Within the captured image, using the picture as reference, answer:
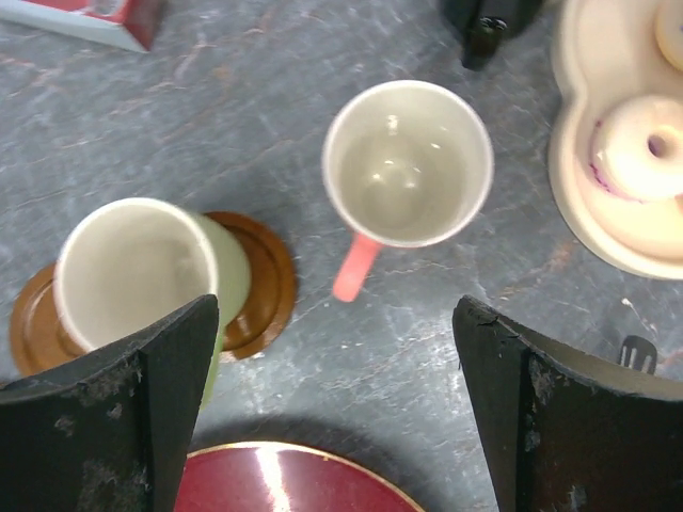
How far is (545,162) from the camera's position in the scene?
0.987ft

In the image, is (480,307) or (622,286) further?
(622,286)

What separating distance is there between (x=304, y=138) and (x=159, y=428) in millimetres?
248

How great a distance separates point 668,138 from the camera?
26.3 cm

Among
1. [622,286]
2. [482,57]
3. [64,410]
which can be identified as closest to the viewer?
[64,410]

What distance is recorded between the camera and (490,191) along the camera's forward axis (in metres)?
0.302

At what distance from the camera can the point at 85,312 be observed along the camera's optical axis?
8.29 inches

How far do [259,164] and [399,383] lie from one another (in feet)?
0.626

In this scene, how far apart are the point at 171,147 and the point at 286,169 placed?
0.091m

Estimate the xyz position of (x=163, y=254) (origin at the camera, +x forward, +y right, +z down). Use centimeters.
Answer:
(27.2, -11.5, -0.2)

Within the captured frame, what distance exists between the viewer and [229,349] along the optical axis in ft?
0.983

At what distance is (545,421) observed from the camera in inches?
3.37

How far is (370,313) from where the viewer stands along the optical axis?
0.304 meters

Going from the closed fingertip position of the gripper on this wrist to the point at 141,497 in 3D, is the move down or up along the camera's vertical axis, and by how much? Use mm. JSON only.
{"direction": "down", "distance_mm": 37}

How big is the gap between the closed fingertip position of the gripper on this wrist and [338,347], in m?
0.163

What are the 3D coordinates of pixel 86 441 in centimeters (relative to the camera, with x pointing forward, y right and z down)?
(7.3, -4.5, 3.3)

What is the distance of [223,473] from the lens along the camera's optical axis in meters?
0.301

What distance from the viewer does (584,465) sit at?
0.073 meters

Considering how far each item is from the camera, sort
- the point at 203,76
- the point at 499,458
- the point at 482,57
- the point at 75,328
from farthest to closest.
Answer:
the point at 203,76 > the point at 482,57 > the point at 75,328 > the point at 499,458

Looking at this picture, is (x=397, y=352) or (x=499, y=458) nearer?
(x=499, y=458)

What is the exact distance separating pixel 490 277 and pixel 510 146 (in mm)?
97

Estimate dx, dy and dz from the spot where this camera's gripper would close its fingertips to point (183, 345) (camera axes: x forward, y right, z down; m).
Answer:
(-0.031, -0.042, 0.007)

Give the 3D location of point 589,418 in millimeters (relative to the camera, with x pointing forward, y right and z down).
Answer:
(71, 43, 28)

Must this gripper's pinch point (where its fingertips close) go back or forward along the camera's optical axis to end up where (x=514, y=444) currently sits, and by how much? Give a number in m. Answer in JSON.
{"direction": "back", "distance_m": 0.049}

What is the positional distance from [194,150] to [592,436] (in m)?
0.310

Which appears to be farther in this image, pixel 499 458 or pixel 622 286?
pixel 622 286

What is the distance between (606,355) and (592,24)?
0.778 ft
